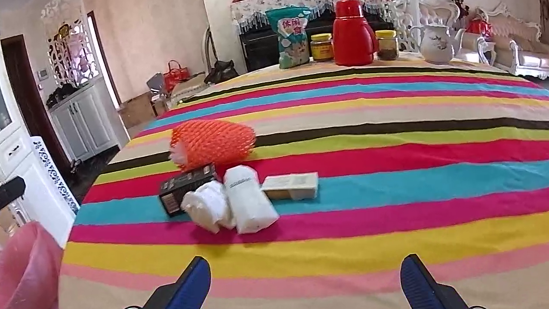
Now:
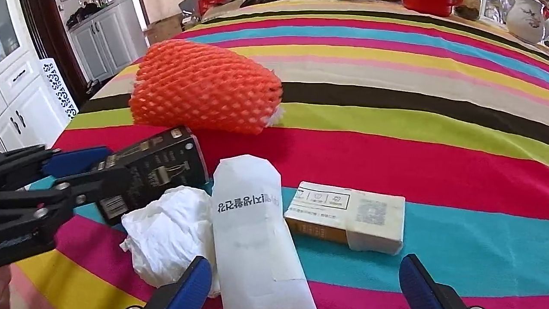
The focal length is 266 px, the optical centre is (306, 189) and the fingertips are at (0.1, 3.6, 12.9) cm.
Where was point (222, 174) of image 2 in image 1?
[230, 174]
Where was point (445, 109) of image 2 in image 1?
[352, 131]
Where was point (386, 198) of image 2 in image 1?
[307, 174]
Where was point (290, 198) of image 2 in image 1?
[262, 182]
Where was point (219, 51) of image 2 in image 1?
[211, 121]
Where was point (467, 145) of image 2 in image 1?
[361, 146]
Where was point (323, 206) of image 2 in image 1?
[277, 183]
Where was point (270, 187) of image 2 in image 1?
[253, 175]
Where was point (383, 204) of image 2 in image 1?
[305, 176]
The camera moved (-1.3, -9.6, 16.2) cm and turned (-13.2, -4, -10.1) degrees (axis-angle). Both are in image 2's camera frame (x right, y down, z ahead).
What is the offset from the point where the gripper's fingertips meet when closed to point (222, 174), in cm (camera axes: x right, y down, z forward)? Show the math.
Same point in image 1: (230, 174)
Lens distortion: small
With the camera's turn undone = (230, 174) rotated by (13.2, 4, 10.1) degrees = (256, 100)
Parallax in y = 100 - 174 = -74 px
Pixels from centre = 100 - 189 = -89 px
Depth = (focal length * move down - pixels from centre * move ahead) / parallax = (266 * (-9.6) - (-89) * 16.2) / (-74) = (-2553.6 - (-1441.8)) / (-74) = -1111.8 / (-74) = 15.0 cm
Right of the camera: about -4.9 cm
Down from the camera: about -0.9 cm
From the fingertips = (right, down, depth) - fingertips = (-4.9, -0.9, 15.0) - (0.1, 3.6, 12.9) = (-5.0, -4.5, 2.1) cm
Between the fingers? no
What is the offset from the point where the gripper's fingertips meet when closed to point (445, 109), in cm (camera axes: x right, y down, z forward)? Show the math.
Same point in image 1: (352, 131)
Lens distortion: too large to triangulate
Depth: about 23.7 cm
Right of the camera: about 14.3 cm
Down from the camera: about -8.2 cm
From the fingertips = (right, down, depth) - fingertips = (14.3, -8.2, 23.7) - (0.1, 3.6, 12.9) = (14.2, -11.8, 10.8) cm
Between the fingers? no
